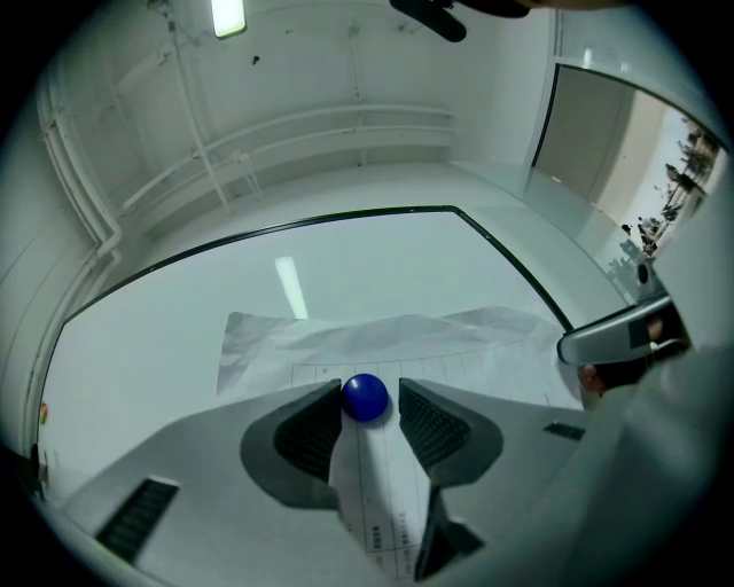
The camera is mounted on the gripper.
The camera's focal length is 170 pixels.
Query: Compute the depth of the point at (454, 335) in camera coordinates. Answer in cm.
Result: 12.6 cm
Query: please estimate depth for the point at (379, 232)
Answer in cm.
Result: 21.7 cm
Query: Please tell me the depth of the point at (328, 433) as seen from the camera. Answer in cm.
Result: 7.8 cm
Query: how far away is the point at (284, 210) from the camera in this shot
Answer in cm.
Result: 103.5 cm
Query: Judging from the image, how far is the point at (328, 433) from the point at (449, 284) (cm)?
Result: 15.7 cm
Query: Distance of the point at (210, 266) from the lens (cm)?
Result: 17.5 cm
Query: Distance of the point at (450, 261) relative to the point at (454, 335) (cm)?
Result: 9.4 cm
